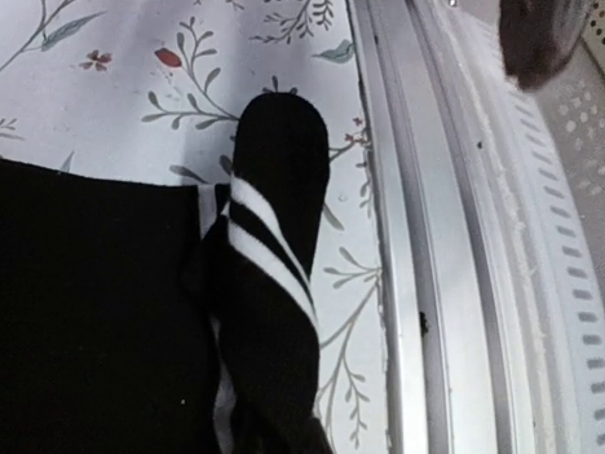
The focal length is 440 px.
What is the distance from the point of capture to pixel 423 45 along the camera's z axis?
0.215 m

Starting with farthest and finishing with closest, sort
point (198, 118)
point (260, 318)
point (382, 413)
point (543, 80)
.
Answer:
point (198, 118) > point (382, 413) > point (260, 318) > point (543, 80)

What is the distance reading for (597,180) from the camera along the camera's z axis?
23.3 cm

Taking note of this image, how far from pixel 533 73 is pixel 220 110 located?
101mm

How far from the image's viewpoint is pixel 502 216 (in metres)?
0.173

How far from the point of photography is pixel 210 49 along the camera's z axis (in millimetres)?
152

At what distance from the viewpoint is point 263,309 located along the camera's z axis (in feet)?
0.290

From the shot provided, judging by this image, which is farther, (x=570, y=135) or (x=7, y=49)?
(x=570, y=135)

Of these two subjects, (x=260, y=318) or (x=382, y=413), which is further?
(x=382, y=413)

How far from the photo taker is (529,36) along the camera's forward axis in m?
0.070

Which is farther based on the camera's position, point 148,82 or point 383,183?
point 383,183

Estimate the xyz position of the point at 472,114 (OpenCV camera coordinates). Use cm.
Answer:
(8.3, -5.4, 20.0)

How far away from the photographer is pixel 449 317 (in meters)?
0.140

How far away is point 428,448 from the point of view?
0.117 m

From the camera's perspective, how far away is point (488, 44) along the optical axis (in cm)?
25.0

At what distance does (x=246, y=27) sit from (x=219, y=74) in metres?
0.033

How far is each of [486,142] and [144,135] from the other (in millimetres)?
151

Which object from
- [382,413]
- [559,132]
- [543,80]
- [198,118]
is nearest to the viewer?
[543,80]

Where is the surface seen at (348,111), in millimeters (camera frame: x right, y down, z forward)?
(18, -44, 165)

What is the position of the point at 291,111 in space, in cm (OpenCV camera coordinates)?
(-0.3, -3.2, 11.8)

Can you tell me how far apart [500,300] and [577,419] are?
0.061 m

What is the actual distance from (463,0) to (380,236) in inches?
8.78

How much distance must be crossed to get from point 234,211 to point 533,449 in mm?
131
